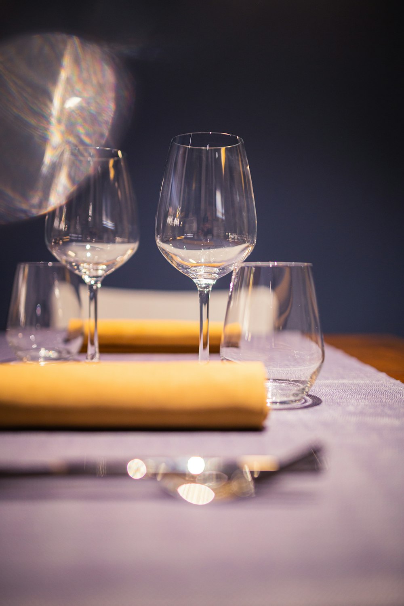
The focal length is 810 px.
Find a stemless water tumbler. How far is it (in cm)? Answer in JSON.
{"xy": [276, 327], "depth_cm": 65.2}
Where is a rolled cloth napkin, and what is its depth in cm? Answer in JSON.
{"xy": [153, 335], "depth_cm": 99.0}
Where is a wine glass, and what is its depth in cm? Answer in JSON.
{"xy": [206, 213], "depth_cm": 72.6}
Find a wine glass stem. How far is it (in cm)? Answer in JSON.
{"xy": [93, 322], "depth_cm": 77.8}
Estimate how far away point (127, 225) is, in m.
0.78
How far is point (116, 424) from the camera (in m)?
0.61
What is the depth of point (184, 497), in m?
0.52
